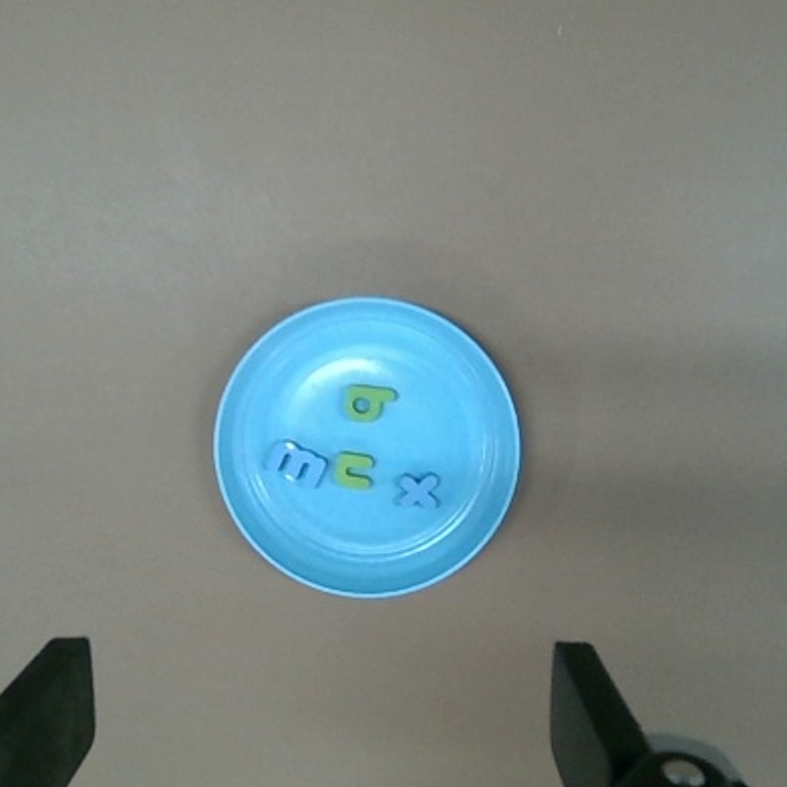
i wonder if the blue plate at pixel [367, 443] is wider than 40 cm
no
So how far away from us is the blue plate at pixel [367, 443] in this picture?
~53.1 cm
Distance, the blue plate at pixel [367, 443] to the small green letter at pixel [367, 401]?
~2.9 cm
